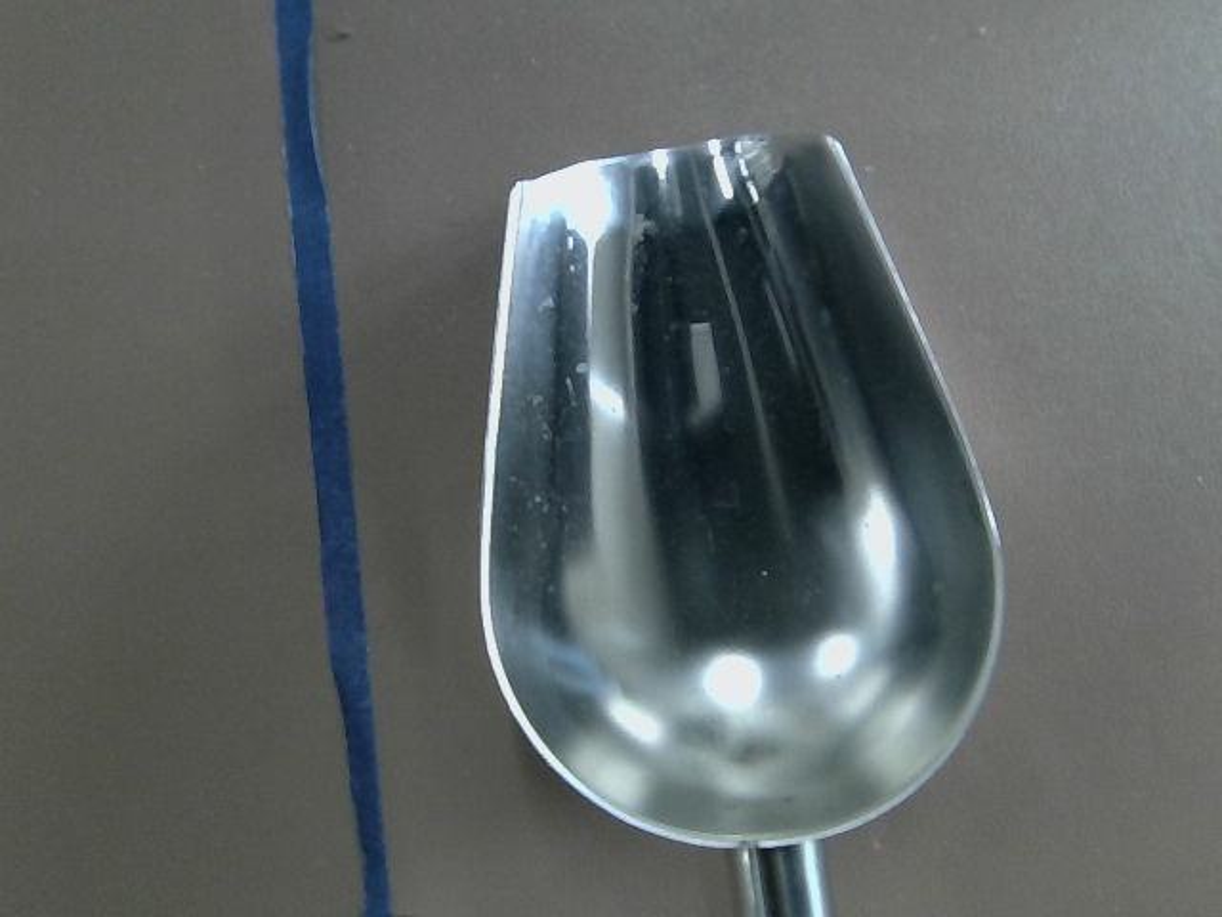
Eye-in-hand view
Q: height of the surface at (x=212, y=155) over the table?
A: 0.000 m
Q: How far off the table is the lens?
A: 0.213 m
